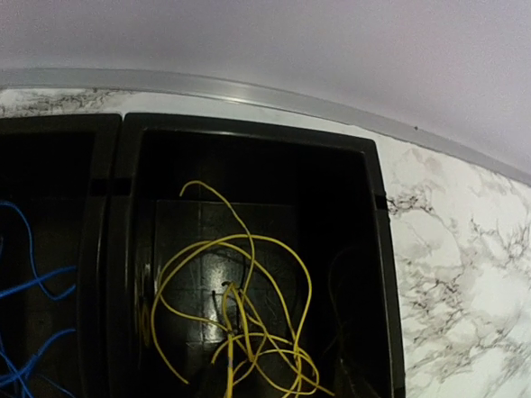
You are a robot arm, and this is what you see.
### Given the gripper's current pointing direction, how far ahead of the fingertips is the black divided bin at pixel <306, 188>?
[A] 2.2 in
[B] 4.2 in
B

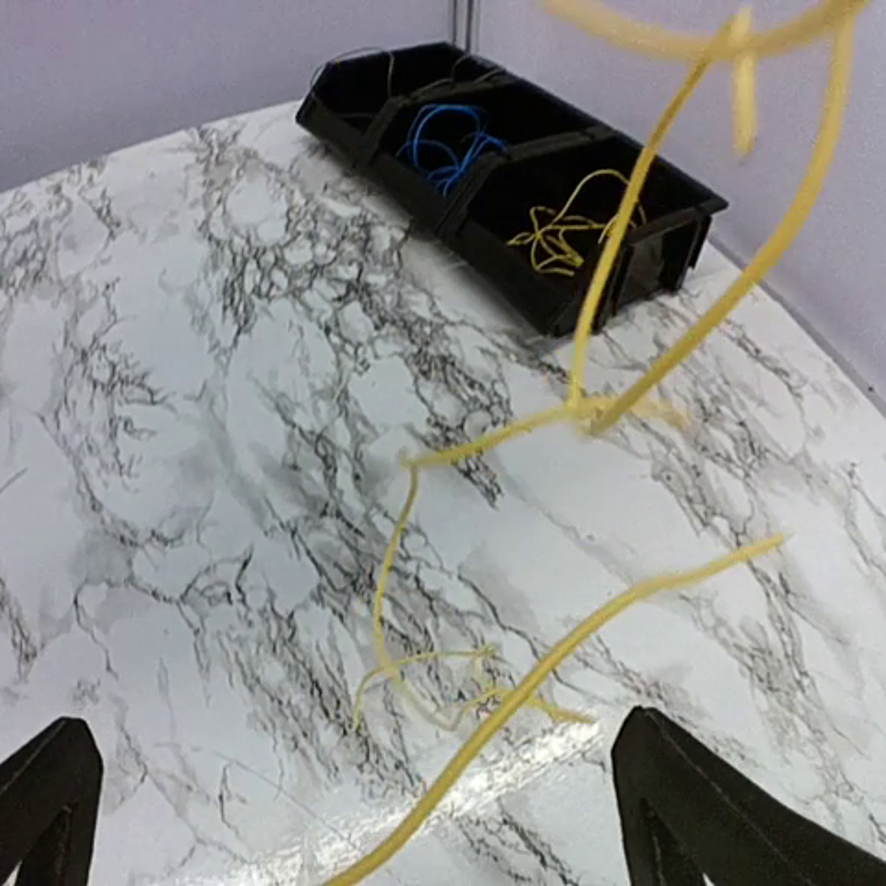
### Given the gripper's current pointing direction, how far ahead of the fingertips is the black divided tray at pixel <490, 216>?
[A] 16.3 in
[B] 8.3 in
A

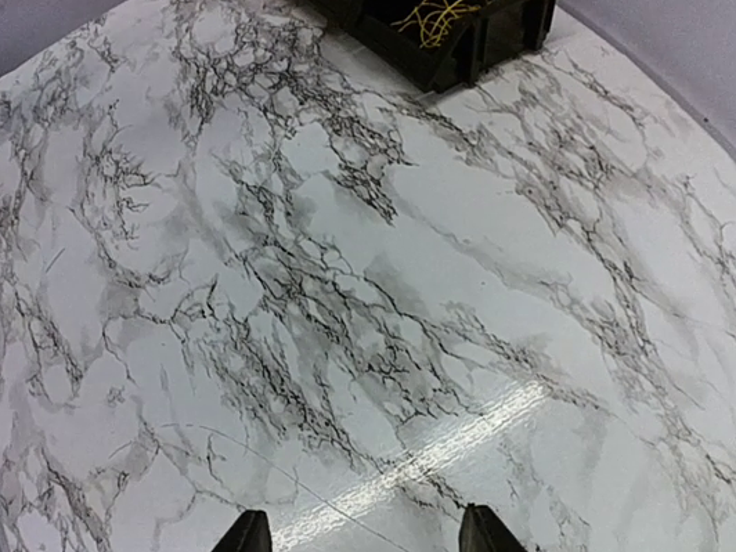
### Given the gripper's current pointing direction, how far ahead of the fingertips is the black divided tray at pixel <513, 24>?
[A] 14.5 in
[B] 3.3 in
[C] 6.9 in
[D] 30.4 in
A

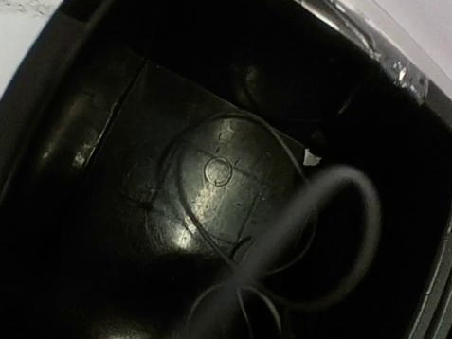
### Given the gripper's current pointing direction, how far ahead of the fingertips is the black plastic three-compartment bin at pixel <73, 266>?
0.8 in.

